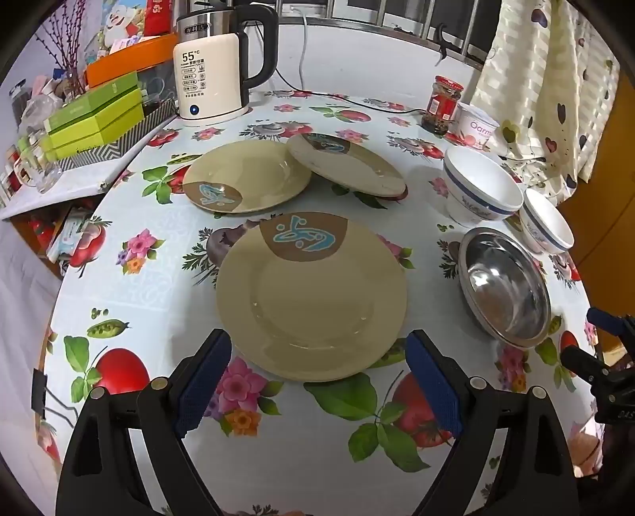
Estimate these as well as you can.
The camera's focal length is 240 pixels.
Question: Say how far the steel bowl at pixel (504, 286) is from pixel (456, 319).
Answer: 3.5 inches

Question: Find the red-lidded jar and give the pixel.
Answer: (443, 105)

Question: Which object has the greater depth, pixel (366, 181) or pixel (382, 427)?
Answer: pixel (366, 181)

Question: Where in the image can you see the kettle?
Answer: (214, 68)

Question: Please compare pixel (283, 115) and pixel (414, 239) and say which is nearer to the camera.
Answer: pixel (414, 239)

